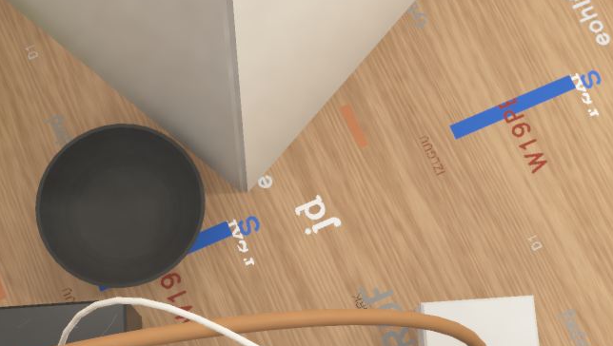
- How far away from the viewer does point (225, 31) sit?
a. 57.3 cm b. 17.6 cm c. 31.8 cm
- a
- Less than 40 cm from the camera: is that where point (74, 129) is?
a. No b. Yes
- a
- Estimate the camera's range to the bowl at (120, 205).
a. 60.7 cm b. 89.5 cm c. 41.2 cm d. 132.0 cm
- b
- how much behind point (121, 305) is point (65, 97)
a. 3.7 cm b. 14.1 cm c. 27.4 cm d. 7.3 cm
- b
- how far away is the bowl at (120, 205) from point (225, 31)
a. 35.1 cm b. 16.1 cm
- a
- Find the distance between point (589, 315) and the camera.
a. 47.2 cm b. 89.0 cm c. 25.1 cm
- b
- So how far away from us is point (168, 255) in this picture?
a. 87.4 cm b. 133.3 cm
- a
